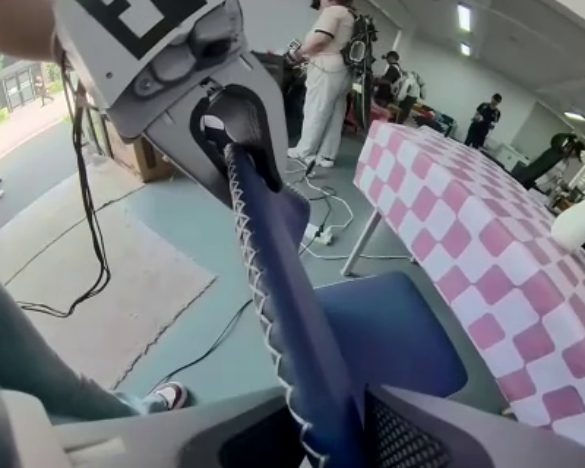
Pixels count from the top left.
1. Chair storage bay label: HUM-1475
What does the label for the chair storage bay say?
The chair storage bay label says HUM-1475.
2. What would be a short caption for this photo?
Gripper at a blue chair
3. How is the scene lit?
It is lit by ceiling lights and bright daylight coming in from the left.
4. Which one's further back, the spot at pixel x=164, y=297 or the backrest at x=284, y=280? Reply in plain English.
In this photo, of the spot at pixel x=164, y=297 and the backrest at x=284, y=280, the more distant one is the spot at pixel x=164, y=297.
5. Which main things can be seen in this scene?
A gripper, a blue chair, a table with a checked cloth, cables on the floor and several people are in view.
